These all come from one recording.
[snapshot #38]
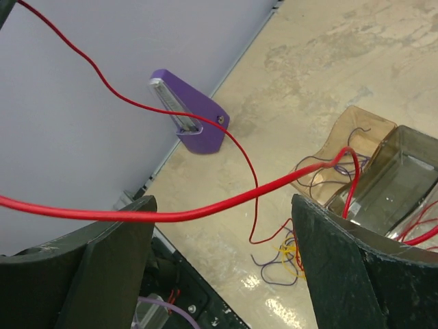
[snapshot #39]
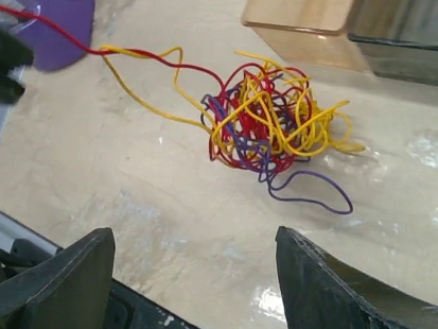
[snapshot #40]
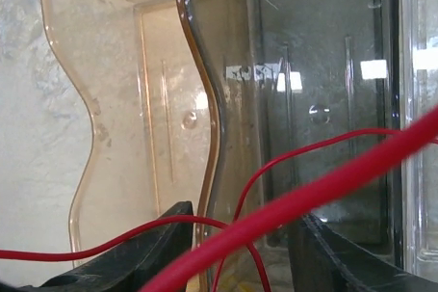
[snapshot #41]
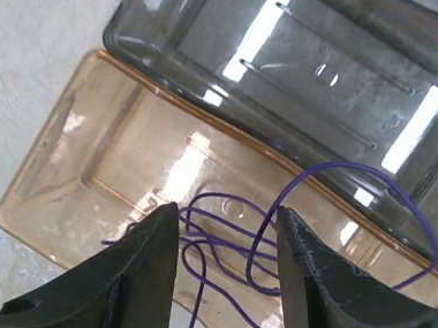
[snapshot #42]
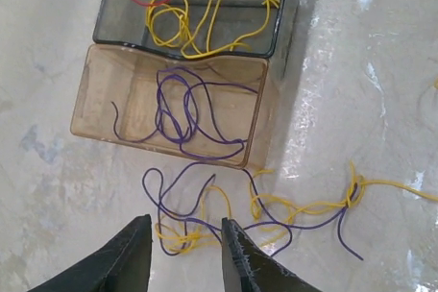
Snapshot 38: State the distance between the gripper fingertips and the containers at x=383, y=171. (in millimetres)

370 millimeters

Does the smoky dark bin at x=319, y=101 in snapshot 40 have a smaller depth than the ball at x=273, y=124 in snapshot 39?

yep

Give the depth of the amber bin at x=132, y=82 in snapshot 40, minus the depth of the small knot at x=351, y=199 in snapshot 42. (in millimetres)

-50 millimeters

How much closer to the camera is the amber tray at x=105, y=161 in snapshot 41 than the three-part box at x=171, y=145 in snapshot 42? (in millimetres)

125 millimeters

